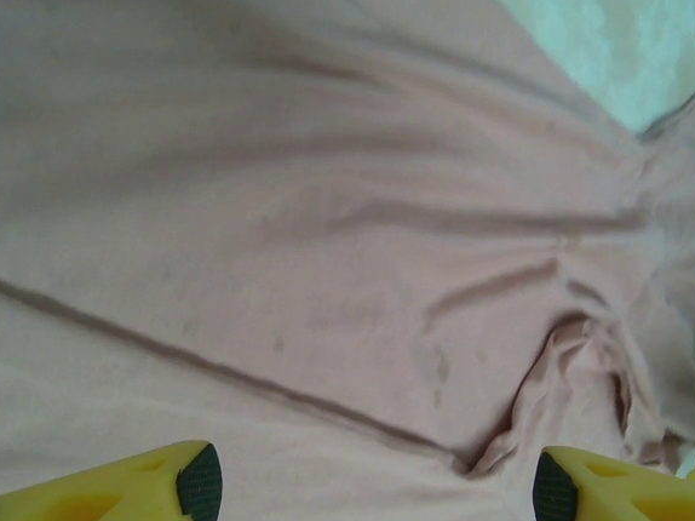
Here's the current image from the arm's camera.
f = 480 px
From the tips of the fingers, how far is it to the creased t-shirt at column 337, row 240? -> 13.4 cm
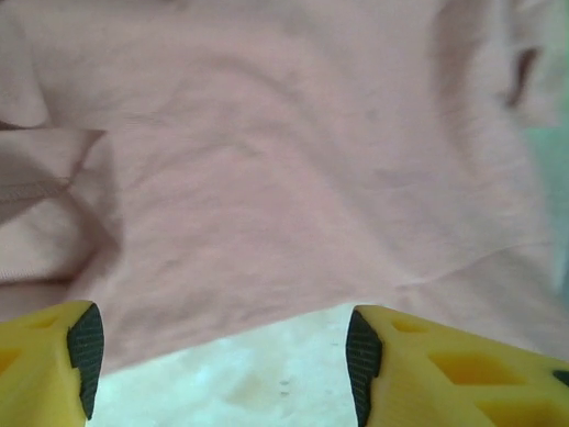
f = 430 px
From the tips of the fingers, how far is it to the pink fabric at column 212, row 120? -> 13.7 cm
